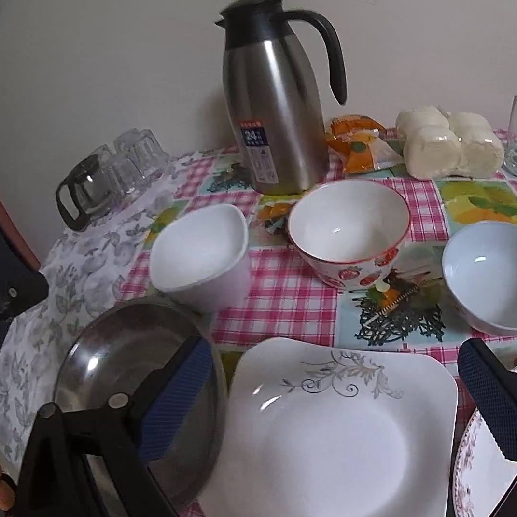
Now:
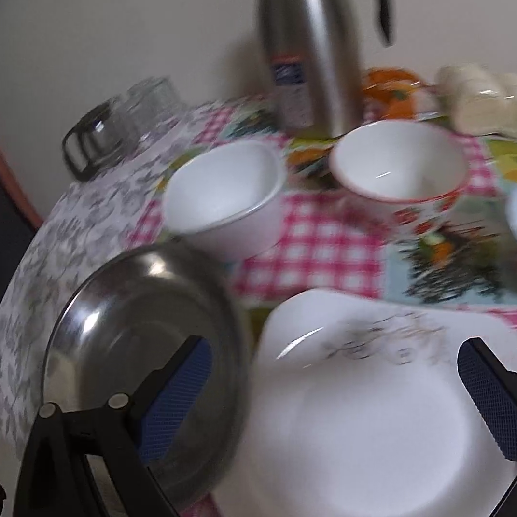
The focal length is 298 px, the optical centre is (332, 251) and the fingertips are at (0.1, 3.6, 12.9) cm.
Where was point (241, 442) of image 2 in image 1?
[220, 461]
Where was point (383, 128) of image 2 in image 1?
[333, 191]
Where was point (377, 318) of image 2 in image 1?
[328, 359]
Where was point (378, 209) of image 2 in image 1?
[327, 268]
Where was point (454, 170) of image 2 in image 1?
[398, 223]
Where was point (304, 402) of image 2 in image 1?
[271, 430]
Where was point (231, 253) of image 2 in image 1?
[209, 304]
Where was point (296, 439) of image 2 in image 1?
[264, 459]
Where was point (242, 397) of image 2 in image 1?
[219, 424]
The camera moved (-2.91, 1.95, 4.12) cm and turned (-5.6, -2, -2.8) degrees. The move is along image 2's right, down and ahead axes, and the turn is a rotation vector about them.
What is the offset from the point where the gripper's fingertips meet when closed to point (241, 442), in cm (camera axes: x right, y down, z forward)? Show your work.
Same point in image 1: (220, 461)
Lens distortion: too large to triangulate
Depth by eye ≈ 13.7 cm
Right of the camera ≈ -5.1 cm
Down from the camera ≈ 10.8 cm
From the fingertips = (right, down, depth) − fingertips = (-5.1, 10.8, 13.7) − (0.1, 3.6, 12.9) = (-5.2, 7.2, 0.8) cm
Would the fingertips close on that exact spot? no
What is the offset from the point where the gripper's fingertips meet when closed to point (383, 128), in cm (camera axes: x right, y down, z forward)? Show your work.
Same point in image 1: (333, 191)
Lens distortion: too large to triangulate
Depth by eye ≈ 25.6 cm
Right of the camera ≈ 4.8 cm
Down from the camera ≈ -11.3 cm
From the fingertips = (right, down, depth) − fingertips = (4.8, -11.3, 25.6) − (0.1, 3.6, 12.9) = (4.7, -14.9, 12.7) cm
Would the fingertips close on that exact spot? no
